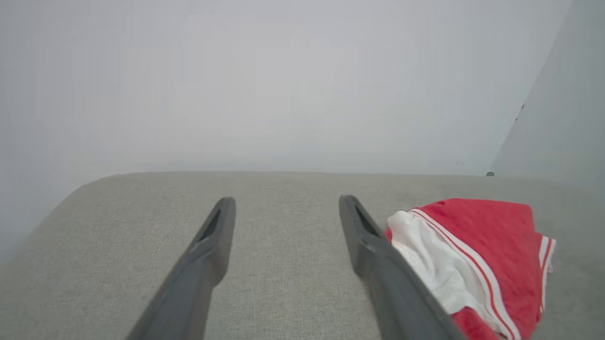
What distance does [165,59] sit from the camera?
46.4cm

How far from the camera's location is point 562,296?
279 millimetres

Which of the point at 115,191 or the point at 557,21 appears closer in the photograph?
the point at 115,191

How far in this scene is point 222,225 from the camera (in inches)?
3.35

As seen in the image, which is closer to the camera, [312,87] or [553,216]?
[553,216]

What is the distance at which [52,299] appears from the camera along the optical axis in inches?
9.67

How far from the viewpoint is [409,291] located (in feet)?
0.208

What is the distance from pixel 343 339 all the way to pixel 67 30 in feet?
2.032

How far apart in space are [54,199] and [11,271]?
0.382 m

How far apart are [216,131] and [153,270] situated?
339 millimetres

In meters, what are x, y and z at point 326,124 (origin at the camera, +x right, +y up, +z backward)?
(0.055, 0.107, -0.610)

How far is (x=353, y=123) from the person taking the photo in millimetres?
625

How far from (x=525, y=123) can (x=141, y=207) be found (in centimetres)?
100.3

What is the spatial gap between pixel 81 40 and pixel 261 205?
17.13 inches

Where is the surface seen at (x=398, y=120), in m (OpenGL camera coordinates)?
(0.237, 0.122, -0.648)

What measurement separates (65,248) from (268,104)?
413 mm

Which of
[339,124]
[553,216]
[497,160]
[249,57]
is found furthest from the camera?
[497,160]

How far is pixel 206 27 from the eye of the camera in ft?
1.486

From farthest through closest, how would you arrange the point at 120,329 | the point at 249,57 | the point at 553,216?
the point at 249,57 > the point at 553,216 > the point at 120,329

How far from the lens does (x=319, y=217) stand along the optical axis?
35.9 centimetres

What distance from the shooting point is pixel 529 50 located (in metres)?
0.622

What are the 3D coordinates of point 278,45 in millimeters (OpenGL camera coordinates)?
(-46, 243, -498)

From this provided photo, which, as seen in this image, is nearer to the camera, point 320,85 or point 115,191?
point 115,191
